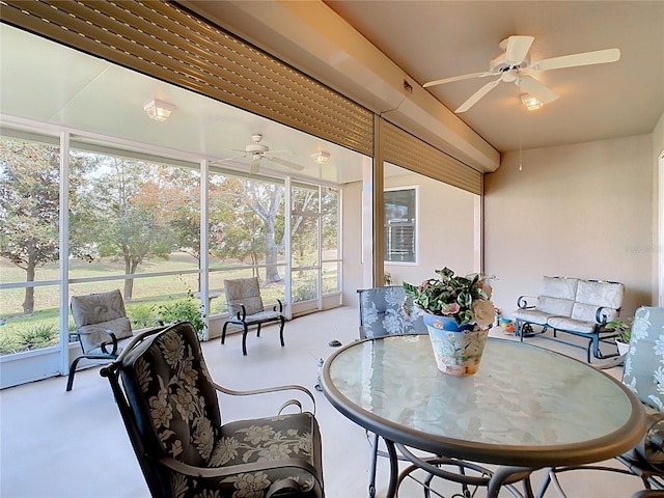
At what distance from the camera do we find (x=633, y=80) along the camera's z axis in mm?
2779

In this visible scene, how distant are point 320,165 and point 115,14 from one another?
396 cm

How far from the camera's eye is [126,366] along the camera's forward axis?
43.6 inches

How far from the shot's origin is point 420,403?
1.26 meters

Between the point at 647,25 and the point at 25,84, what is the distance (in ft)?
14.7

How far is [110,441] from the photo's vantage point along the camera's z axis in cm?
225

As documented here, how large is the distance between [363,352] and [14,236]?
3.74 metres

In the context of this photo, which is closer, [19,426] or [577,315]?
[19,426]

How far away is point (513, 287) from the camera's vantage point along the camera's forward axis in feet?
17.1

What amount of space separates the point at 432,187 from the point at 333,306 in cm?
315

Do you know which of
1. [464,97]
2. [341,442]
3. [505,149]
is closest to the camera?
[341,442]

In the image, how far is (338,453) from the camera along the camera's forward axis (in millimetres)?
2107

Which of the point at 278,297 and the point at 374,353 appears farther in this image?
the point at 278,297

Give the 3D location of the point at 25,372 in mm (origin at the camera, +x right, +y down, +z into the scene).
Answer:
(-3053, 1234, 3207)

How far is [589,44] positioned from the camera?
2283mm

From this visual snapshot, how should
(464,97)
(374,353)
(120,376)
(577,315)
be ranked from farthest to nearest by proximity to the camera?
(577,315)
(464,97)
(374,353)
(120,376)

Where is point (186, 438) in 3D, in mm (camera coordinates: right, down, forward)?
(-571, 741, 1261)

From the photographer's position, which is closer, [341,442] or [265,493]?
[265,493]

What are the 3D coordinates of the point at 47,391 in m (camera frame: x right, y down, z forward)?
(-2.66, 1.33, 3.01)

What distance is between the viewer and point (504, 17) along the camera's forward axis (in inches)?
78.6

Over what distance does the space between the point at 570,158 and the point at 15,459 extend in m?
6.65

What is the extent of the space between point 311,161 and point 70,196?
3.11 m

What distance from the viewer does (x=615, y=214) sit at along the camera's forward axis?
172 inches
